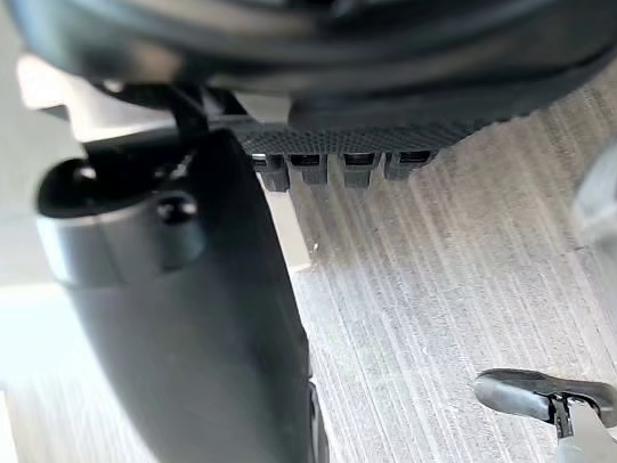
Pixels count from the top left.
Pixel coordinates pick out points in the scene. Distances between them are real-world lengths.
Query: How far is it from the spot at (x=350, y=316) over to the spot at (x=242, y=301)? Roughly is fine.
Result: Estimated: 0.66m.
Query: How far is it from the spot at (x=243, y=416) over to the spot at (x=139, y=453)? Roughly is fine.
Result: Estimated: 1.29m.
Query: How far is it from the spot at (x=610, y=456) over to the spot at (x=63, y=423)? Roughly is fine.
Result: Estimated: 1.63m.
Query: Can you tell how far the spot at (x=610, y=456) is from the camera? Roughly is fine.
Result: That's 0.33m.
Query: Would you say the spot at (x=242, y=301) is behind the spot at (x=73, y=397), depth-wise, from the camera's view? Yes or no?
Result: No
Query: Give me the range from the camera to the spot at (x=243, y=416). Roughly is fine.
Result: I'd estimate 0.07m.
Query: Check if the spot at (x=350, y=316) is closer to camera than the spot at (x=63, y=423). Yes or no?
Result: Yes
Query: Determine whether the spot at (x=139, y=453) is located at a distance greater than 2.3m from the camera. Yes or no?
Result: No
